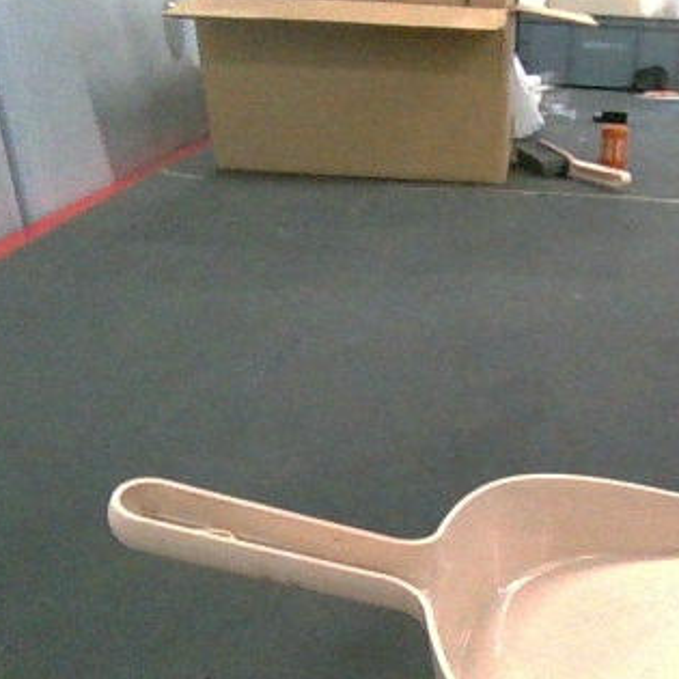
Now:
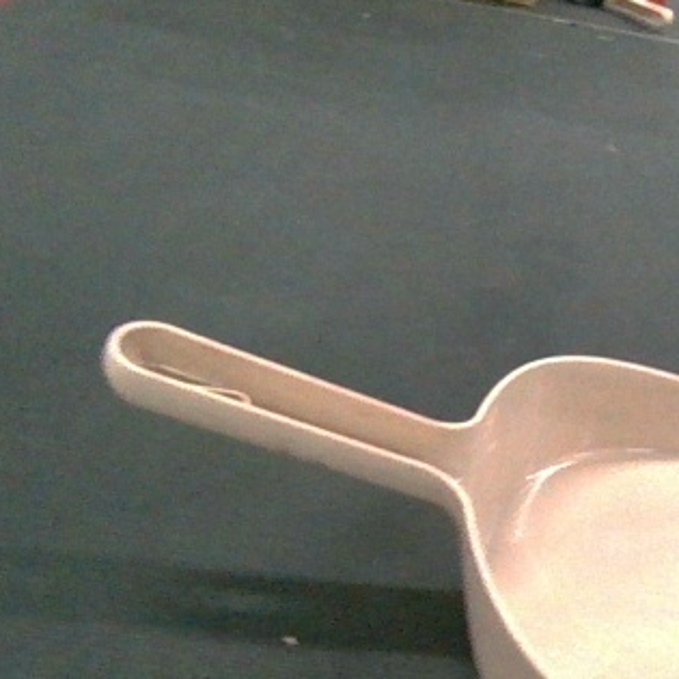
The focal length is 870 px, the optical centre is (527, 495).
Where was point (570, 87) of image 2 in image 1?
[538, 248]
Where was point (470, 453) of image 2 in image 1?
[435, 566]
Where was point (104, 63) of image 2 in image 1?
[122, 277]
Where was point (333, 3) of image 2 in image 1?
[323, 202]
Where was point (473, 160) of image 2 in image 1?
[450, 320]
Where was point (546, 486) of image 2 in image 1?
[518, 595]
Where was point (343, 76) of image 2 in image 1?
[333, 262]
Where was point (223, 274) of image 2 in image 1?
[225, 442]
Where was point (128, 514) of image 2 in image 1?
[139, 655]
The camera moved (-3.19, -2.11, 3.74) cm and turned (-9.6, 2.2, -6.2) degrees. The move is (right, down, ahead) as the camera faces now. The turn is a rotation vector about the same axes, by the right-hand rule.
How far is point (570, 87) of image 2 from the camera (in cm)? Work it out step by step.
Match in image 1: (538, 248)
Lens distortion: small
Corrected for the turn = (538, 248) rotated by (9.6, -2.2, 6.2) degrees = (541, 82)
Shift in x = 541 − 570 = -29 px
Pixels from centre = 541 − 527 = 14 px
Depth = (focal length × move right − pixels from centre × move ahead) / shift = (870 × (-3.19) − 14 × 3.74) / (-29) = (-2775.3 − 52.36) / (-29) = -2827.66 / (-29) = 97.5 cm
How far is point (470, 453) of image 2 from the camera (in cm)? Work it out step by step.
Match in image 1: (435, 566)
Lens distortion: small
Corrected for the turn = (435, 566) rotated by (9.6, -2.2, 6.2) degrees = (402, 408)
Shift in x = 402 − 470 = -68 px
Pixels from centre = 402 − 527 = -125 px
Depth = (focal length × move right − pixels from centre × move ahead) / shift = (870 × (-3.19) − (-125) × 3.74) / (-68) = (-2775.3 − (-467.5)) / (-68) = -2307.8 / (-68) = 33.9 cm
